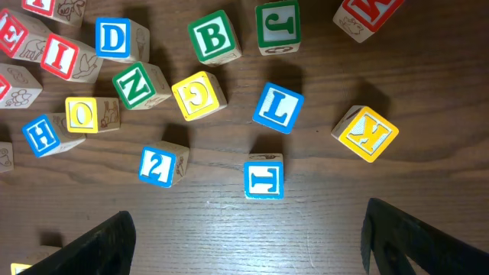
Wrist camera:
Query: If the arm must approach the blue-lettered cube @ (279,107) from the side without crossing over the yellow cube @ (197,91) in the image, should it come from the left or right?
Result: right
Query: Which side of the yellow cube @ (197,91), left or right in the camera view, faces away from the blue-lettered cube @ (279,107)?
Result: left
